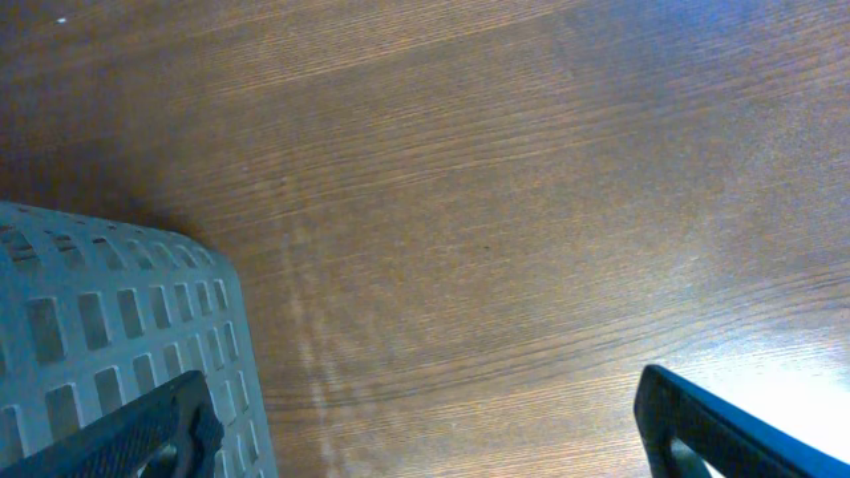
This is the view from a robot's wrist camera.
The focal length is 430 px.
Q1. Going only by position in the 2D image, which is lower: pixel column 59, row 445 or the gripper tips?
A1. Pixel column 59, row 445 is lower in the 2D image.

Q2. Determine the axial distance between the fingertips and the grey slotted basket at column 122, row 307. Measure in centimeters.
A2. The grey slotted basket at column 122, row 307: 10.6 centimeters.

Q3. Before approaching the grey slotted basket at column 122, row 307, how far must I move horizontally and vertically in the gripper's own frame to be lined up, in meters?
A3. It's 0.152 meters to the left and 0.052 meters down in the gripper's frame.

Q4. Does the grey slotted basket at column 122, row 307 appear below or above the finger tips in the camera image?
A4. In the camera image, the grey slotted basket at column 122, row 307 is above the finger tips.

